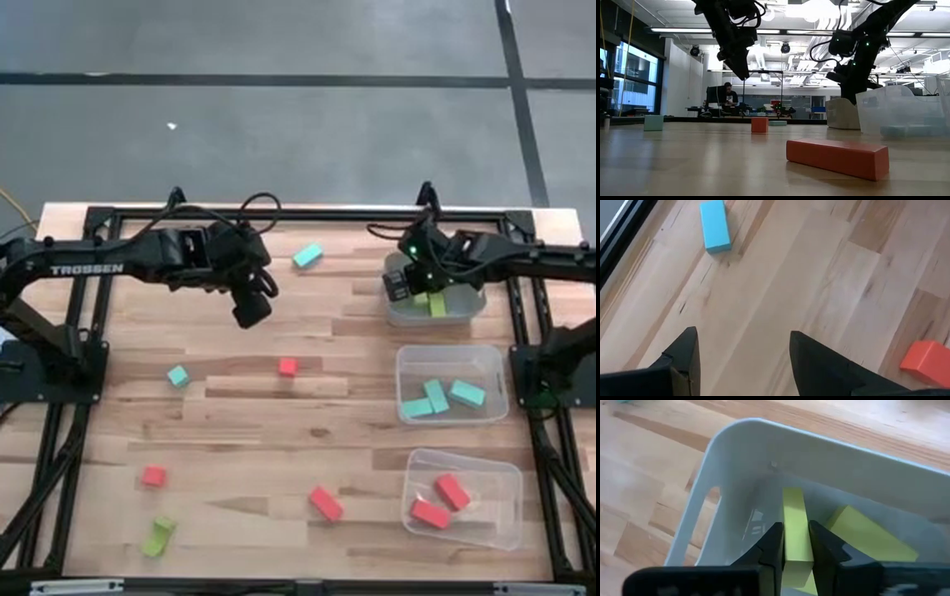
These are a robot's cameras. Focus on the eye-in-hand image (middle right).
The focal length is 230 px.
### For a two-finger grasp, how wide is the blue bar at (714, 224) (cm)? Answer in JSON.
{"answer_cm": 3.0}

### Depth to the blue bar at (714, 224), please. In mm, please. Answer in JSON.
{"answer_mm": 263}

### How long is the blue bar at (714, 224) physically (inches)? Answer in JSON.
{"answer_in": 2.5}

